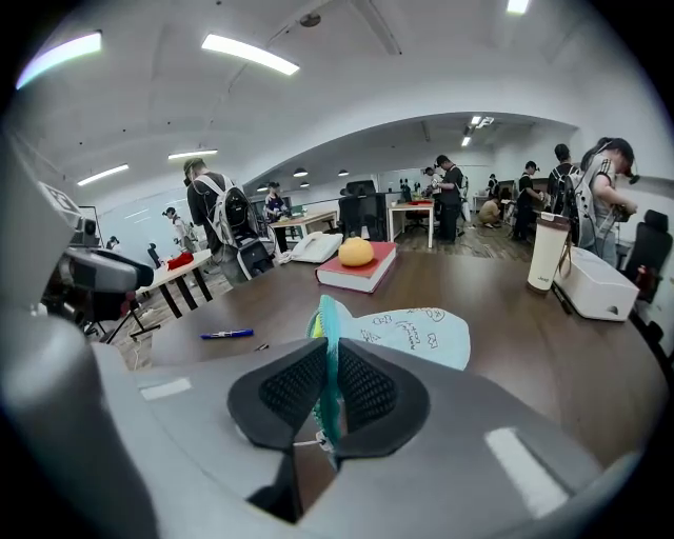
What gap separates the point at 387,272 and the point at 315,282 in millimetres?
223

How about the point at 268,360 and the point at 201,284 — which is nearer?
the point at 268,360

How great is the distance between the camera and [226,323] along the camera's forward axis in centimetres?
33.5

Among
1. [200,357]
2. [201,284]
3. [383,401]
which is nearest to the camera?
[383,401]

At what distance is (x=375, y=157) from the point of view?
15.364ft

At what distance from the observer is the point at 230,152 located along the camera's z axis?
12.330 feet

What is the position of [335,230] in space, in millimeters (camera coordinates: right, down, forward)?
(-10, -597, 2776)

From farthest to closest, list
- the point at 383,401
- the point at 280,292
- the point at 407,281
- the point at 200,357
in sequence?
the point at 280,292 → the point at 407,281 → the point at 200,357 → the point at 383,401

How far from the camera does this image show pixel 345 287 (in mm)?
421

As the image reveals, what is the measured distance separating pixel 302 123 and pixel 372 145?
2.771 m

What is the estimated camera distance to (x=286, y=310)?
14.50 inches

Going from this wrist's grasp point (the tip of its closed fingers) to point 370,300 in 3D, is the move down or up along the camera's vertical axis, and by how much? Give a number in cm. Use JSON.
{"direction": "down", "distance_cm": 3.3}

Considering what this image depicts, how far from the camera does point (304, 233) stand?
2.574 m

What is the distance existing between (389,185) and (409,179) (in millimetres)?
720

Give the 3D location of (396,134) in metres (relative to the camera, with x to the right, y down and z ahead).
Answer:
(1.988, -4.253, 4.163)

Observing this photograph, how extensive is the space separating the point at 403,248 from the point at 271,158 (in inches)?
155.70

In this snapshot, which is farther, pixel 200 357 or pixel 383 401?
pixel 200 357

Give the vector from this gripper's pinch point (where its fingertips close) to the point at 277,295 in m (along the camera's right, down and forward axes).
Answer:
(-0.163, 0.039, 0.333)

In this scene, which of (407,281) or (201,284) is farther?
(201,284)

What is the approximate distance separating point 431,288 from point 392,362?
353mm

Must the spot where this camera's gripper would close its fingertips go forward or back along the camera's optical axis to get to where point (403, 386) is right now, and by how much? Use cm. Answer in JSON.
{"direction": "back", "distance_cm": 5.2}

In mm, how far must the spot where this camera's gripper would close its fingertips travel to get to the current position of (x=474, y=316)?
310

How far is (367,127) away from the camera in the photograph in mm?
2239

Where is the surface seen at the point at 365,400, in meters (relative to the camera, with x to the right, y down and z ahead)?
(0.017, 0.079, 0.074)

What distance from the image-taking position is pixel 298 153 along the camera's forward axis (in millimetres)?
3130

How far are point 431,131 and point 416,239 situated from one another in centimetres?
408.1

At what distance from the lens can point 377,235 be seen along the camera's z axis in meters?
2.012
